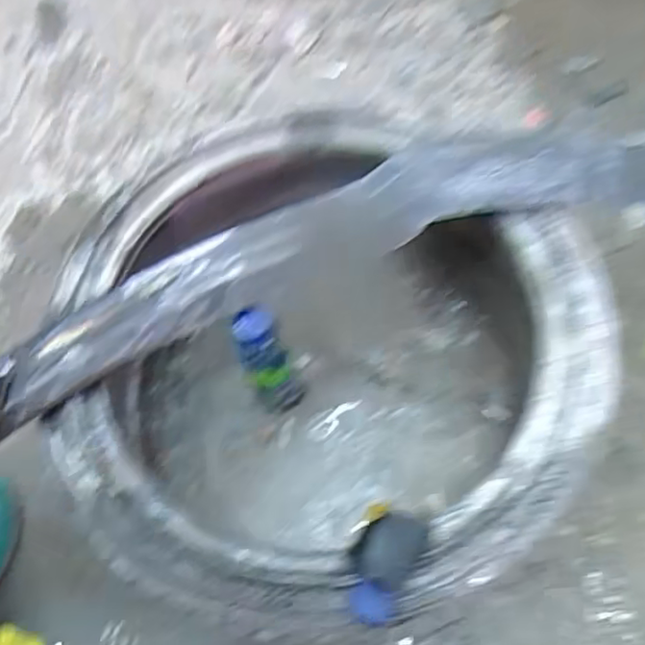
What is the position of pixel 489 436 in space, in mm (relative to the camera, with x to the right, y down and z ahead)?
(213, 145, 811)

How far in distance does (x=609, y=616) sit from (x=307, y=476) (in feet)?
1.252

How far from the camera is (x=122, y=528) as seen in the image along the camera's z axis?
573 mm

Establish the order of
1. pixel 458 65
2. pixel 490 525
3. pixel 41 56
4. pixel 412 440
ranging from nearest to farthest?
pixel 490 525, pixel 412 440, pixel 458 65, pixel 41 56

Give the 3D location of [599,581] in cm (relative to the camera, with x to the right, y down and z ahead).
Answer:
(32.0, 29.9, 73.7)

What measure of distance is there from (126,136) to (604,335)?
0.865 m

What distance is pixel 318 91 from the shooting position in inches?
43.16

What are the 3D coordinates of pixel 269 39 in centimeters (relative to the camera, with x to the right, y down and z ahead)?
(-9.5, -51.0, 115.5)

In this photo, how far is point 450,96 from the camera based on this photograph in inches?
41.29

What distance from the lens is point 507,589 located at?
74.1cm

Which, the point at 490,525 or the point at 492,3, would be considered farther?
the point at 492,3

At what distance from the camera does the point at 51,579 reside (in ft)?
2.636

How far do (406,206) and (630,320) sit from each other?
15.39 inches

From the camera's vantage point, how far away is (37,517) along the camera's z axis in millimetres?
829

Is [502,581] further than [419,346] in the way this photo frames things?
No

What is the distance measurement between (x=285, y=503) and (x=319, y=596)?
10.14 inches

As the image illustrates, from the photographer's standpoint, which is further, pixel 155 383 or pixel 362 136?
pixel 155 383

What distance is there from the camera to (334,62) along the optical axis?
3.534ft

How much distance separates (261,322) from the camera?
0.672 m

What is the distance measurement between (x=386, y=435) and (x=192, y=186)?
1.285 ft

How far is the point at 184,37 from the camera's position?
1.219 m

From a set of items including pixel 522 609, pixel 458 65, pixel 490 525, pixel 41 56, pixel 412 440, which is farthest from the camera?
pixel 41 56

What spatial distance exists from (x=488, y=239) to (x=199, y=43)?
701mm
